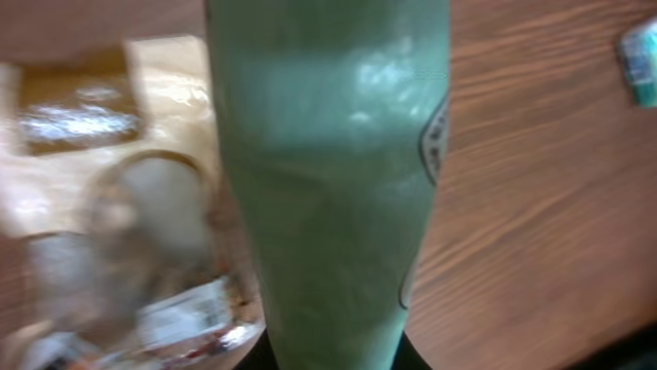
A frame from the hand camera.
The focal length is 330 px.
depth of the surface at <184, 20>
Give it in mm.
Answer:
approx. 221 millimetres
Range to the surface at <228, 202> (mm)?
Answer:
approx. 250 millimetres
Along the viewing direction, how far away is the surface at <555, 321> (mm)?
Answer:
approx. 354 millimetres
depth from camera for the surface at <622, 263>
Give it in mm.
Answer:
approx. 362 millimetres
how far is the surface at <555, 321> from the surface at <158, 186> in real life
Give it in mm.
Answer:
approx. 407 millimetres
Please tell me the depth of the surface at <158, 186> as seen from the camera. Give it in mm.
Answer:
approx. 219 millimetres
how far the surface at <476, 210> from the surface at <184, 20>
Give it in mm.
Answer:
approx. 280 millimetres
